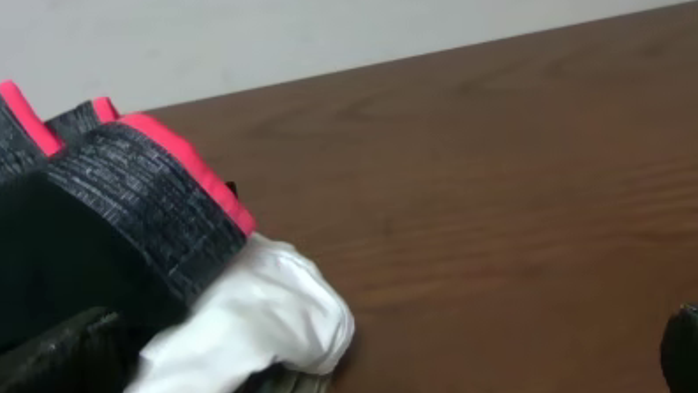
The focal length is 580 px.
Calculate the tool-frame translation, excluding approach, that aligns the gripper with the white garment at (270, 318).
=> 53 millimeters to the left; 105 millimeters down
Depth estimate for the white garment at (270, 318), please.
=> 242 millimeters
